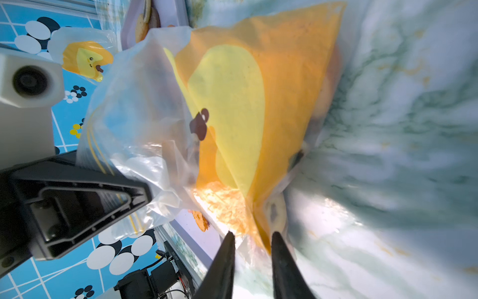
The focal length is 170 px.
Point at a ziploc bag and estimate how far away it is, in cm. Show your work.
Location: (83, 49)
Edge pixels: (71, 72), (92, 28)
Apparent size = sqrt((92 - 71)^2 + (72 - 28)^2) = 49 px
Actual size ≈ 11.0 cm
Distance = focal length * actual size / apparent size = 170 * 11.0 / 49 = 38.2 cm
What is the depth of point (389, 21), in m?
0.067
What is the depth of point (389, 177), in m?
0.078
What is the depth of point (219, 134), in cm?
8.9
